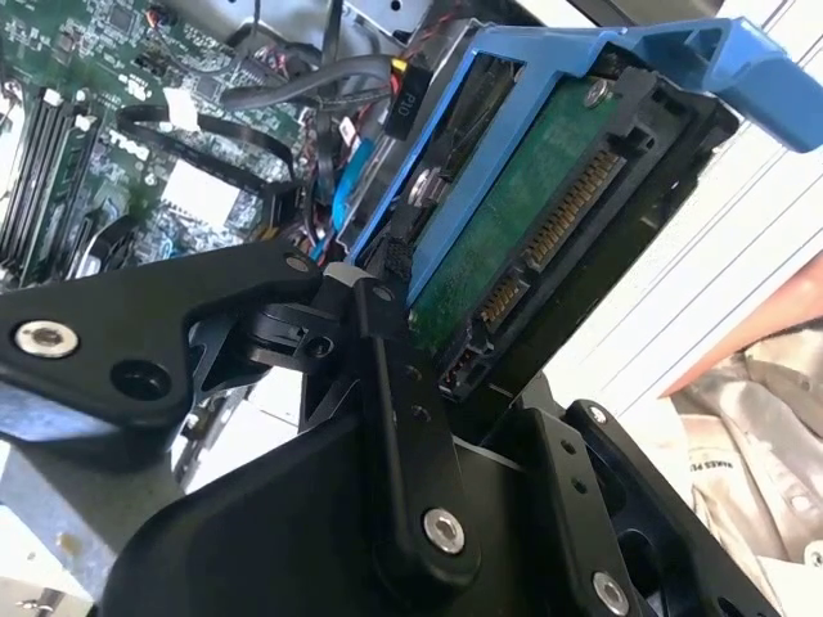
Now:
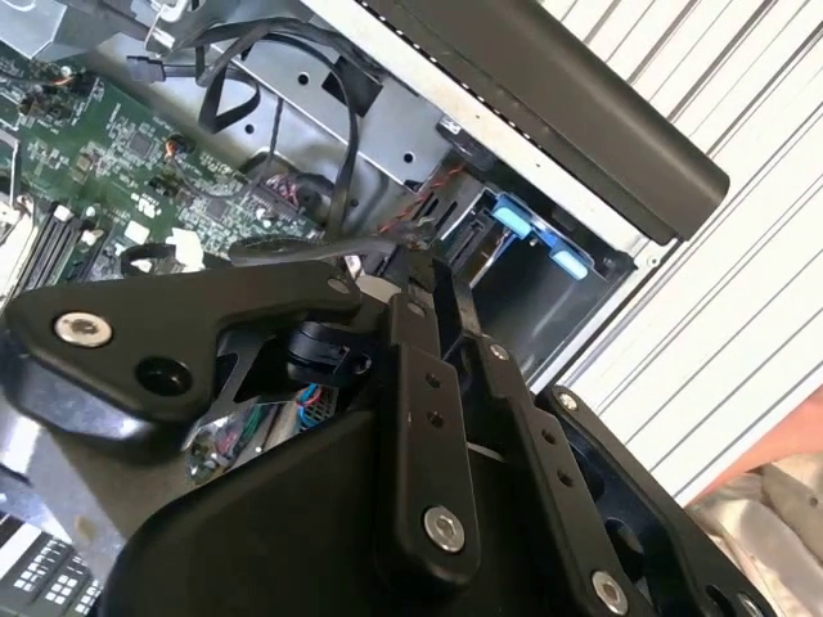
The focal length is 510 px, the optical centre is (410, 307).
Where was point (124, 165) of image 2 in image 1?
[106, 43]
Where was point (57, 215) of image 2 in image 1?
[47, 100]
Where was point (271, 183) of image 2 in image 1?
[260, 55]
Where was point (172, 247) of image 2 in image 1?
[163, 108]
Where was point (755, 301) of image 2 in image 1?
[760, 165]
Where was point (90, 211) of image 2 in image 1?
[80, 95]
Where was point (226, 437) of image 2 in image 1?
hidden
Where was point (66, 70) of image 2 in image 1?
out of view
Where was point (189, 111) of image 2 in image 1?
out of view
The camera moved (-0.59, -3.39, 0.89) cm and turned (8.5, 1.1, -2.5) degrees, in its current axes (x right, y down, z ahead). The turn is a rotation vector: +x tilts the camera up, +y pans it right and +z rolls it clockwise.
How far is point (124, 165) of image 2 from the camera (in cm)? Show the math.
Match in image 1: (106, 43)
Lens distortion: small
Corrected for the turn = (106, 43) rotated by (-8.5, -1.1, 2.5) degrees = (122, 118)
Shift in y = 118 - 165 = -47 px
Pixels from centre = 118 - 307 = -189 px
Depth = (focal length × move down - pixels from centre × move ahead) / shift = (510 × (-3.39) - (-189) × 0.89) / (-47) = (-1728.9 - (-168.21)) / (-47) = -1560.69 / (-47) = 33.2 cm
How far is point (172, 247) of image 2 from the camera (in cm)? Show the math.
Match in image 1: (163, 108)
Lens distortion: small
Corrected for the turn = (163, 108) rotated by (-8.5, -1.1, 2.5) degrees = (170, 179)
Shift in y = 179 - 247 = -68 px
Pixels from centre = 179 - 307 = -128 px
Depth = (focal length × move down - pixels from centre × move ahead) / shift = (510 × (-3.39) - (-128) × 0.89) / (-68) = (-1728.9 - (-113.92)) / (-68) = -1614.98 / (-68) = 23.7 cm
